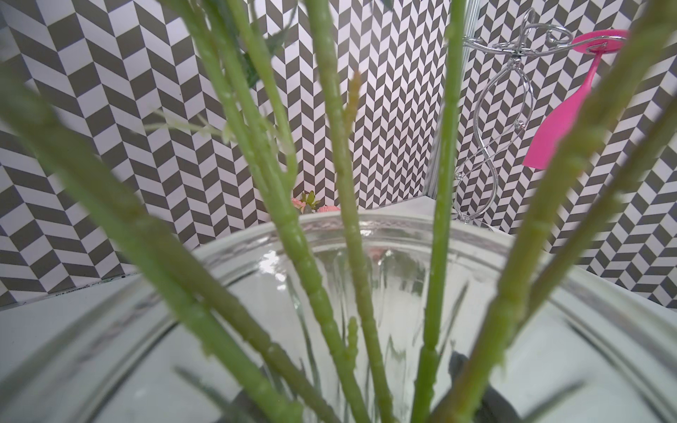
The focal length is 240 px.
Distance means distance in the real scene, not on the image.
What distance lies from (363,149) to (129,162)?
43.2 cm

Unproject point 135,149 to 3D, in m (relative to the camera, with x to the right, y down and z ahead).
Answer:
(-0.295, -0.089, 0.326)

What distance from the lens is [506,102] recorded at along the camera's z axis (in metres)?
0.614

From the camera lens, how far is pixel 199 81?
34.3cm

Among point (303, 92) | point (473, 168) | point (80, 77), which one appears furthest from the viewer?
point (473, 168)

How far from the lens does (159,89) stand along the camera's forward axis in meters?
0.317

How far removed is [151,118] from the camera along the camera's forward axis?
32.4 centimetres

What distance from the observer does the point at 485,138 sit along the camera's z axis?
2.209ft

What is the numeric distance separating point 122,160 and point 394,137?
1.792 ft

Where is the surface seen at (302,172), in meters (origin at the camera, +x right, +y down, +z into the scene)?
(-0.101, -0.095, 0.525)

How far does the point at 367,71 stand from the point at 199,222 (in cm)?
43.3

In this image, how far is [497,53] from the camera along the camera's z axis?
590mm

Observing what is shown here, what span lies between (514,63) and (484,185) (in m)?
0.296

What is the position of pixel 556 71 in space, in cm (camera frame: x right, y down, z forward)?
(46.6, -31.2, 53.1)

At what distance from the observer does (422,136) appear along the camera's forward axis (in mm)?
712

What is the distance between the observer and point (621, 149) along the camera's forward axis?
0.482 m

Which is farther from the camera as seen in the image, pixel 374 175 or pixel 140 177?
pixel 374 175

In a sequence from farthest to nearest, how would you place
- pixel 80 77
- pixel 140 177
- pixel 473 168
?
pixel 473 168 → pixel 140 177 → pixel 80 77

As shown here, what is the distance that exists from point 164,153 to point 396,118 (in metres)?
0.497

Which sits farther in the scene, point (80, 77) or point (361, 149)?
point (361, 149)

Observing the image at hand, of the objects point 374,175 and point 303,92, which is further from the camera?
point 374,175

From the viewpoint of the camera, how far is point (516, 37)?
0.564m

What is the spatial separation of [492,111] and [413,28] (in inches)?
11.68
